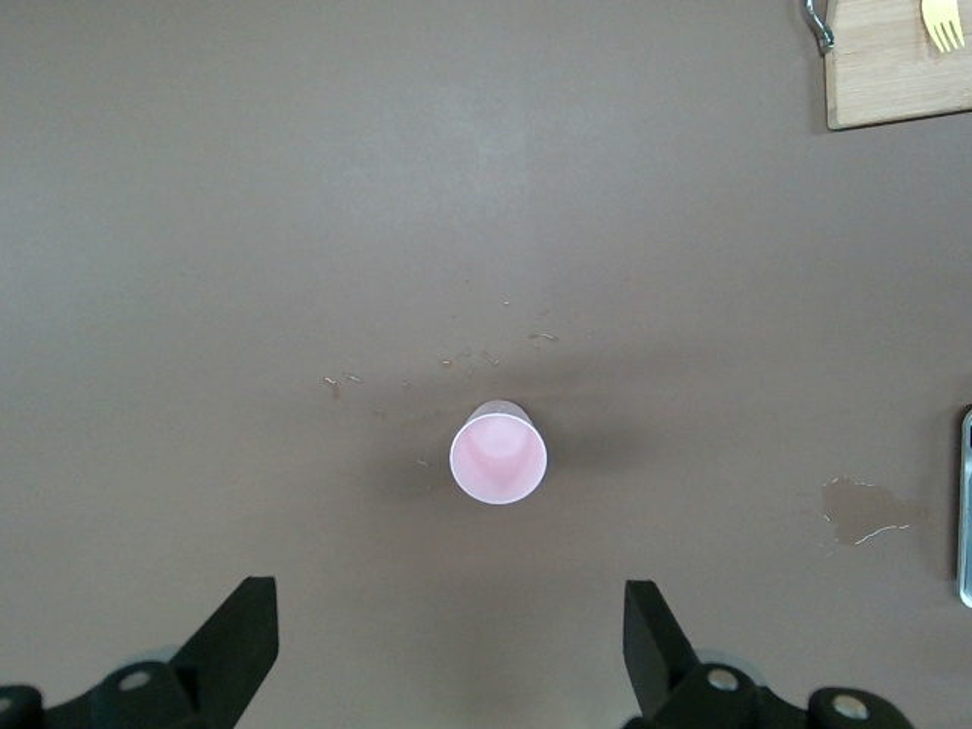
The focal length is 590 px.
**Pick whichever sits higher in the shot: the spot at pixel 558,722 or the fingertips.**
the fingertips

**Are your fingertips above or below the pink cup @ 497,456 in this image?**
below

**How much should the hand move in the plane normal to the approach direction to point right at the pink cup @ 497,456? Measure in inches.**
right: 0.6 inches and down: 1.9 inches

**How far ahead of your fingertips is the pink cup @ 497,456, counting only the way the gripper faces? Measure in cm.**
~37.6 centimeters

